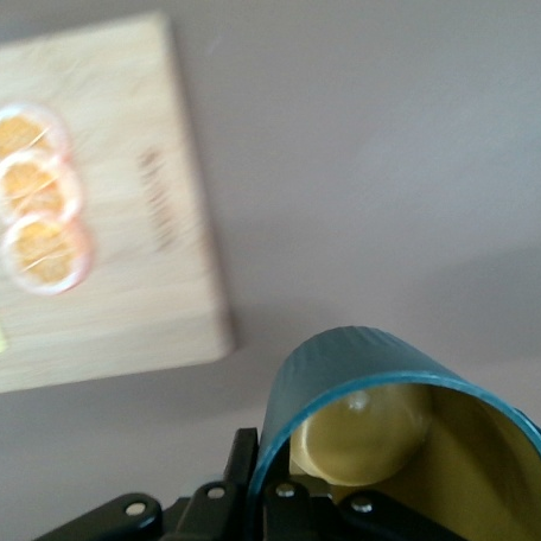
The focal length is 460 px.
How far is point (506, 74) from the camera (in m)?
0.313
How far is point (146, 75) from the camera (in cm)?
30.7
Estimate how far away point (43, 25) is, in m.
0.310
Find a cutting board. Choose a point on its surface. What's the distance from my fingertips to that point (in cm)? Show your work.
Where the fingertips would meet: at (262, 453), depth ≈ 16.4 cm
Cutting board: at (148, 309), depth ≈ 33.3 cm
Ahead = object depth − fingertip depth = 33.3 − 16.4 = 16.9 cm
Right of the fingertips ≈ -9.4 cm
Down from the fingertips ≈ -4.3 cm
Total distance = √(ahead² + right² + down²) = √(16.9² + (-9.4)² + (-4.3)²) = 19.8 cm
